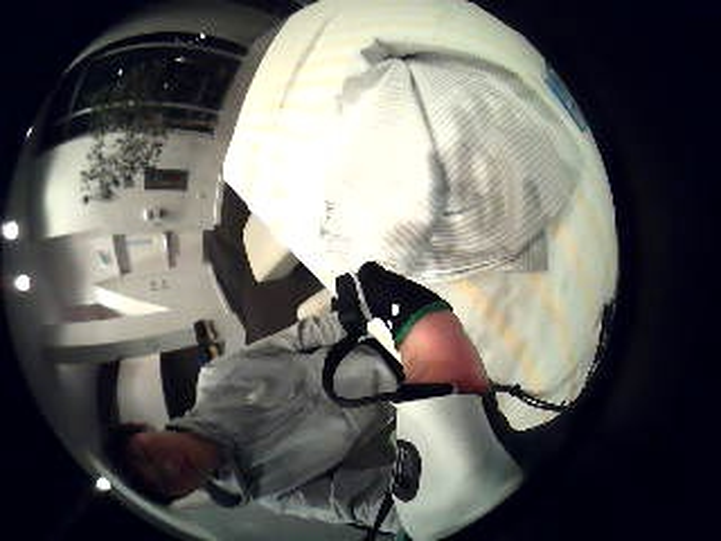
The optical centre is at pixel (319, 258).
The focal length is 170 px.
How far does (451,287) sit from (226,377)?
1.458 ft

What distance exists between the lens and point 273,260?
945 mm

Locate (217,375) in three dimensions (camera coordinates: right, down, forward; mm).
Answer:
(-233, 266, 311)

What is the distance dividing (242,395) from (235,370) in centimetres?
6.3

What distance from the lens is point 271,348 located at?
423mm

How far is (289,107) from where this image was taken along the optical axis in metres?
0.314

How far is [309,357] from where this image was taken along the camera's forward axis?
1.355 feet

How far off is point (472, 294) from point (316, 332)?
1.386 ft

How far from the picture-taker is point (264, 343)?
0.438m

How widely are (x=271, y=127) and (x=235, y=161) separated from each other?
0.873ft

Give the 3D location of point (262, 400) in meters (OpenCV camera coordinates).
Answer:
(-0.120, 0.296, 0.287)

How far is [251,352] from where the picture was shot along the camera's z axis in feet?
1.281

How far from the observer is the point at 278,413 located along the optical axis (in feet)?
0.902

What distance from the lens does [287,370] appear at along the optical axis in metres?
0.359

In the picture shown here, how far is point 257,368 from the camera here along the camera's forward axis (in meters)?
0.345

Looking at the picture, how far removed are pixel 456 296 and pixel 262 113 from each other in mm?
620

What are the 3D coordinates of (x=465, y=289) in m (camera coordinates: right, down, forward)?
(0.149, 0.032, 0.144)
